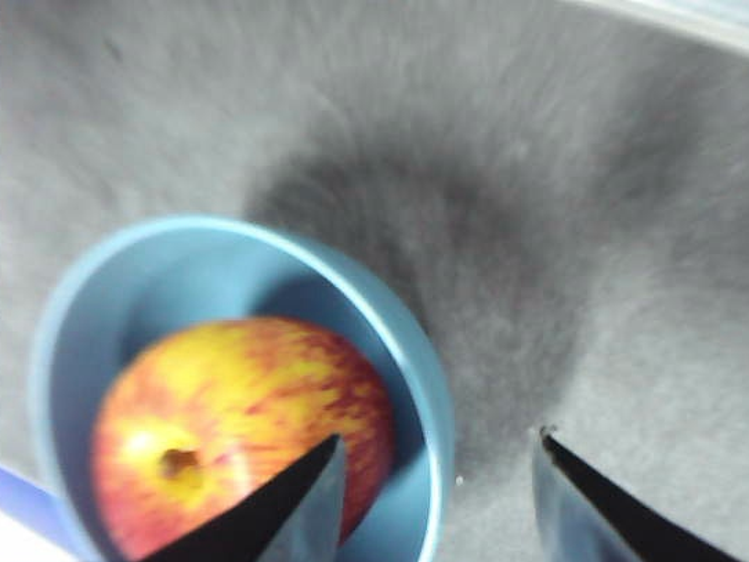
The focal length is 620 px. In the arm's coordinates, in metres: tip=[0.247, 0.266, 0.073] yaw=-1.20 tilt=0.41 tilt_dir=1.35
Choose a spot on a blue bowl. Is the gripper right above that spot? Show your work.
Blue bowl: pixel (420, 363)
Spot straight below the gripper: (452, 440)
Offset right in the image ~ -0.012 m
Offset up in the image ~ 0.015 m
Image right, in the arm's axes = (cos(yaw), sin(yaw)) = (cos(-1.20), sin(-1.20)) = (0.362, -0.932)
Image up, in the arm's axes = (-sin(yaw), cos(yaw)) = (0.932, 0.362)
Move = offset right * image right + offset up * image up = -0.012 * (0.362, -0.932) + 0.015 * (0.932, 0.362) = (0.010, 0.017) m
Target = tip + move = (0.247, 0.266) + (0.010, 0.017) = (0.257, 0.283) m
Length of the move = sqrt(0.010**2 + 0.017**2) = 0.01972 m
Lined up (within 0.02 m)? 0.01972 < 0.02, so yes
